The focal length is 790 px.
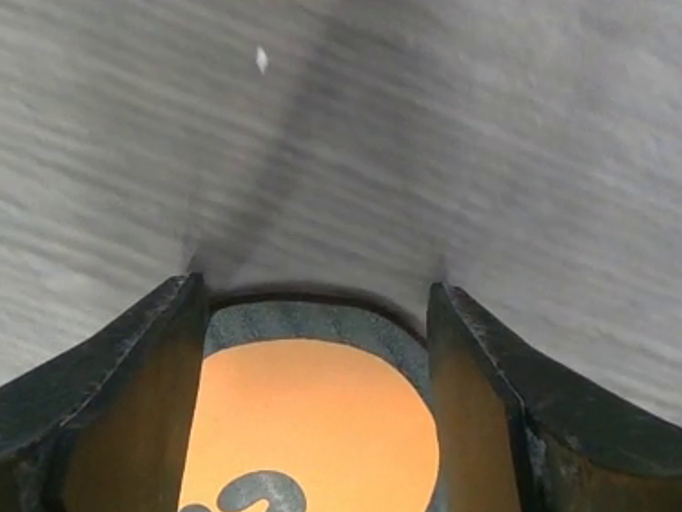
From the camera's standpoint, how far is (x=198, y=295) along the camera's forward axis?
144 mm

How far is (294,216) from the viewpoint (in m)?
0.145

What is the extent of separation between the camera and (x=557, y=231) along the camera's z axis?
5.84 inches

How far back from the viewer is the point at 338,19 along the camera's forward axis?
0.127 m

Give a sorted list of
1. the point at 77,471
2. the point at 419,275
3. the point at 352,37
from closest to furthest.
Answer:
the point at 77,471 < the point at 352,37 < the point at 419,275

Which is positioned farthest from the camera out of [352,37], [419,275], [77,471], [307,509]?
[307,509]

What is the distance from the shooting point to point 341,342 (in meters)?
0.157

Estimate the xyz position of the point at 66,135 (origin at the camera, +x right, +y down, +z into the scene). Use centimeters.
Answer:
(-4.9, -2.1, 13.6)

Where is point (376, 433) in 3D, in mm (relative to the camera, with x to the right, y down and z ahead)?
(7, 37, 168)

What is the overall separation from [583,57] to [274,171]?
57mm

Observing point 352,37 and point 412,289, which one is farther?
point 412,289

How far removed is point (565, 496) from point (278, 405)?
4.08 inches

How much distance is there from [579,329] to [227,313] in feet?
0.231

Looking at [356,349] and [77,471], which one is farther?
[356,349]

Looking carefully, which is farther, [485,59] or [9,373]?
[9,373]

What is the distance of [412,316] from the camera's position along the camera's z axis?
157mm

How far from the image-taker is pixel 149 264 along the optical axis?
0.491 ft

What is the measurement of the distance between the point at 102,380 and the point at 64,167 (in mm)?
58

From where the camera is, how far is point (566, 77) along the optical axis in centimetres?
13.3

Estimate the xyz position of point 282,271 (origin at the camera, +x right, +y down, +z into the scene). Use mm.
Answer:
(-11, 3, 151)

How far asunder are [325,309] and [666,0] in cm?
8.1

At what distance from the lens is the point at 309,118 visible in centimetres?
13.6

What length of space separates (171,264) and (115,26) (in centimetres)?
4.6
